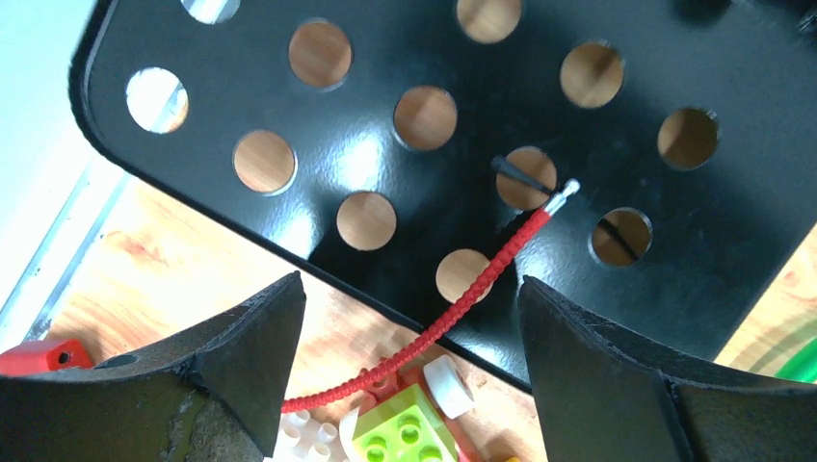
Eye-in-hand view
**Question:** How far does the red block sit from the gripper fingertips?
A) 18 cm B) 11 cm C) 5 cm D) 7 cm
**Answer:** A

